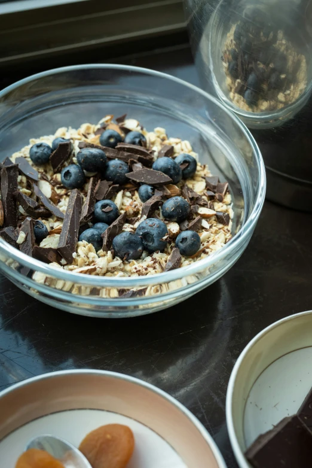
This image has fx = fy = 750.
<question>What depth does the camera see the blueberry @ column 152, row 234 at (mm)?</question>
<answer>362 mm</answer>
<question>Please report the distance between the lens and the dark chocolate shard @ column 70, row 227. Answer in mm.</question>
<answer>364 mm</answer>
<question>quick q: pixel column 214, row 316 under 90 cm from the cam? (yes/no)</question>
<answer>Yes</answer>
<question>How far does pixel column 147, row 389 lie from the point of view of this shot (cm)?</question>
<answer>31.4 cm</answer>
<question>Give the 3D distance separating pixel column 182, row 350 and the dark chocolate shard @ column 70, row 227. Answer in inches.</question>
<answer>3.2 in</answer>
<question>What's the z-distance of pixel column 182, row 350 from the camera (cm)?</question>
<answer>35.7 cm</answer>
